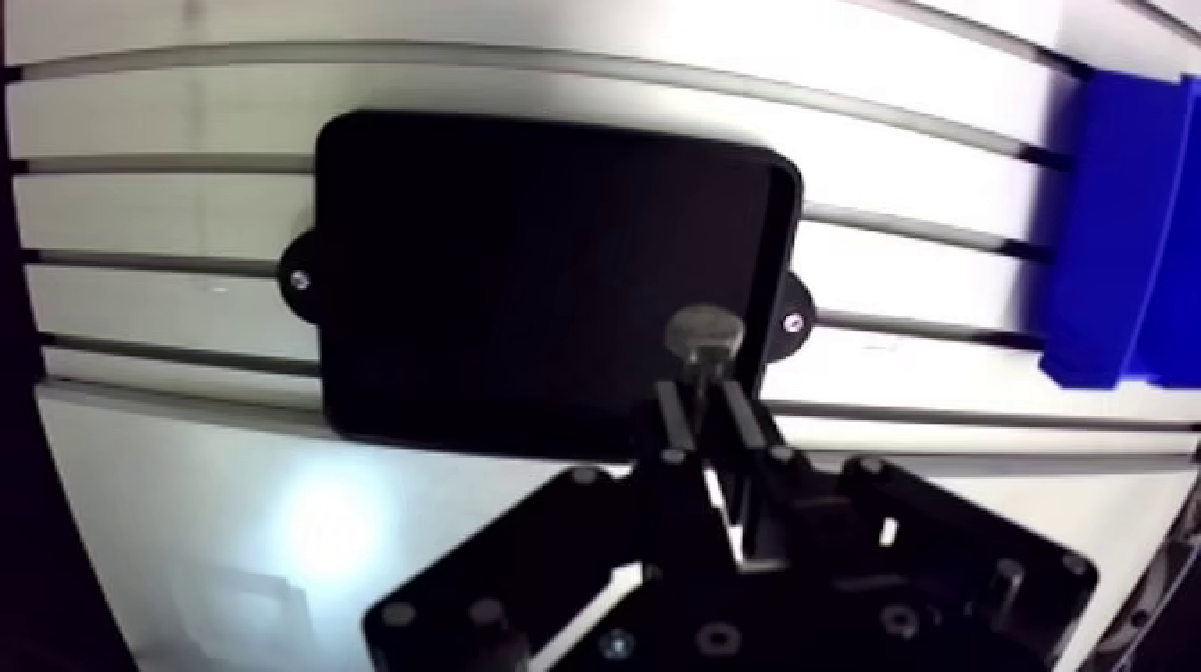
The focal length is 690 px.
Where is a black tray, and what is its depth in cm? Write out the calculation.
Position in the image: (499, 268)
Endpoints: (298, 268), (814, 314)
Size in the image = √((814 - 298)² + (314 - 268)²) = 518 px
Physical size ≈ 23.2 cm
Depth = focal length × physical size / size in the image = 690 × 23.2 / 518 = 30.9 cm
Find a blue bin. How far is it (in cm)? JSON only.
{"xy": [1117, 233], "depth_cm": 24.6}
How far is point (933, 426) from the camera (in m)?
0.34
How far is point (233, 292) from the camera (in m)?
0.30
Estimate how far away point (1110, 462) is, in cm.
35.6
